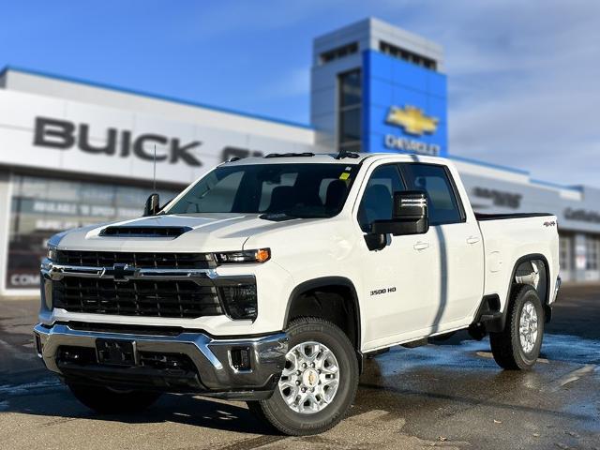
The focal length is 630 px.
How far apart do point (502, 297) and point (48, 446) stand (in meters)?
4.38

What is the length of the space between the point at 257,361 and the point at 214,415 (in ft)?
4.46

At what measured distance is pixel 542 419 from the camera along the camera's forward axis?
486 cm

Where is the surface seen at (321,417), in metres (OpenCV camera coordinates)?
(0.15, 1.33, 4.36)

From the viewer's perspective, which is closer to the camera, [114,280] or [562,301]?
[114,280]

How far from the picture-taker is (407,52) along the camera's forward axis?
1449 inches

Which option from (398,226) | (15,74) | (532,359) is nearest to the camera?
(398,226)

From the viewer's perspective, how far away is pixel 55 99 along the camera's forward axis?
62.5 feet

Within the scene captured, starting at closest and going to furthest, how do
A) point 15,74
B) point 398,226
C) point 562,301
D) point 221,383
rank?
1. point 221,383
2. point 398,226
3. point 562,301
4. point 15,74

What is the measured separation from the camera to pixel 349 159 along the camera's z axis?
5.47 metres

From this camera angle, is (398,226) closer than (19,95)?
Yes

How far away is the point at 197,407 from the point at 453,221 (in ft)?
9.34

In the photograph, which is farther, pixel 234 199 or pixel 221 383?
pixel 234 199

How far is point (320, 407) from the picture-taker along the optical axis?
439cm

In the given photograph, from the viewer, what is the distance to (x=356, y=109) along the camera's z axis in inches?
1293

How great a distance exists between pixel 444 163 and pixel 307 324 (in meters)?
2.78

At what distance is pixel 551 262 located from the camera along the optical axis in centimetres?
727

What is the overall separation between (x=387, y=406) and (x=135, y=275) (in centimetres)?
247

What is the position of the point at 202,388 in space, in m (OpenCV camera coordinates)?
(-0.61, 1.02, 3.95)

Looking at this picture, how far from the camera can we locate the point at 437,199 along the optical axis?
5988 mm

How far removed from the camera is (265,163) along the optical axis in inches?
230

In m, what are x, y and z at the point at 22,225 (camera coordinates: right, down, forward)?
(-8.84, 0.01, 20.16)

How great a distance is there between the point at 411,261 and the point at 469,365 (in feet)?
8.37
